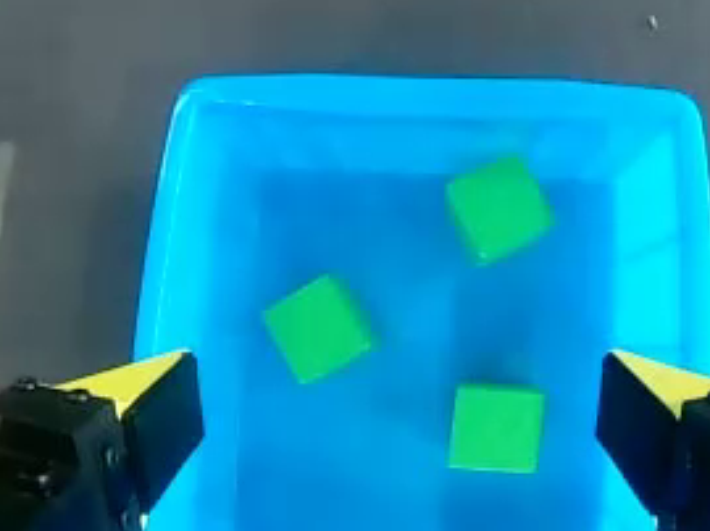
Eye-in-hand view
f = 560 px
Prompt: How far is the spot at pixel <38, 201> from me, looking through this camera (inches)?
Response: Approx. 10.3 inches.

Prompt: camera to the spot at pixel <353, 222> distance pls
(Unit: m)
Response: Approx. 0.227 metres.

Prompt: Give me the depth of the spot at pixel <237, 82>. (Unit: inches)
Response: Approx. 6.6 inches.

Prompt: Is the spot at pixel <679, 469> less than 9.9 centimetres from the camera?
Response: Yes.

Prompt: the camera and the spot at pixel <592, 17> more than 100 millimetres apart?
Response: Yes.

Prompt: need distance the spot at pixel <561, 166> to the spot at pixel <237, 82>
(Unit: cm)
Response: Approx. 12.0 centimetres.

